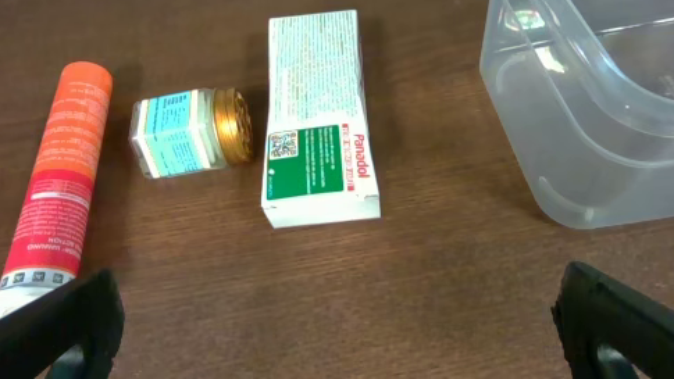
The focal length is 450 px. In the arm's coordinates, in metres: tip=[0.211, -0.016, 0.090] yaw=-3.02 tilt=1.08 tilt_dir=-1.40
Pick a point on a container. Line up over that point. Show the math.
Container: pixel (634, 54)
Going straight down, the gripper lands at: (364, 366)
Gap right in the picture: about 0.157 m
Gap up in the picture: about 0.158 m
Picture right, in the arm's axes = (cos(yaw), sin(yaw)) = (cos(-3.02), sin(-3.02)) = (-0.993, -0.121)
Picture up, in the arm's axes = (-sin(yaw), cos(yaw)) = (0.121, -0.993)
Move = gap right * picture right + gap up * picture up = 0.157 * (-0.993, -0.121) + 0.158 * (0.121, -0.993) = (-0.137, -0.176) m
New position = tip + move = (0.211, -0.016) + (-0.137, -0.176) = (0.074, -0.192) m
Length of the move = sqrt((-0.137)^2 + (-0.176)^2) = 0.223 m
Lined up already (within 0.02 m)? 0.223 >= 0.02, so no
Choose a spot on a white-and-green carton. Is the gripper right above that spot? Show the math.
White-and-green carton: pixel (318, 189)
Going straight down, the gripper lands at: (364, 366)
Gap right in the picture: about -0.017 m
Gap up in the picture: about 0.067 m
Picture right, in the arm's axes = (cos(yaw), sin(yaw)) = (cos(-3.02), sin(-3.02)) = (-0.993, -0.121)
Picture up, in the arm's axes = (-sin(yaw), cos(yaw)) = (0.121, -0.993)
Move = gap right * picture right + gap up * picture up = -0.017 * (-0.993, -0.121) + 0.067 * (0.121, -0.993) = (0.025, -0.064) m
New position = tip + move = (0.211, -0.016) + (0.025, -0.064) = (0.236, -0.080) m
Length of the move = sqrt(0.025^2 + (-0.064)^2) = 0.069 m
Lined up (within 0.02 m)? 0.069 >= 0.02, so no
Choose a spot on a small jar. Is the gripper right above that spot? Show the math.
Small jar: pixel (192, 124)
Going straight down, the gripper lands at: (364, 366)
Gap right in the picture: about -0.078 m
Gap up in the picture: about 0.098 m
Picture right, in the arm's axes = (cos(yaw), sin(yaw)) = (cos(-3.02), sin(-3.02)) = (-0.993, -0.121)
Picture up, in the arm's axes = (-sin(yaw), cos(yaw)) = (0.121, -0.993)
Move = gap right * picture right + gap up * picture up = -0.078 * (-0.993, -0.121) + 0.098 * (0.121, -0.993) = (0.089, -0.088) m
New position = tip + move = (0.211, -0.016) + (0.089, -0.088) = (0.300, -0.104) m
Length of the move = sqrt(0.089^2 + (-0.088)^2) = 0.125 m
Lined up (within 0.02 m)? 0.125 >= 0.02, so no
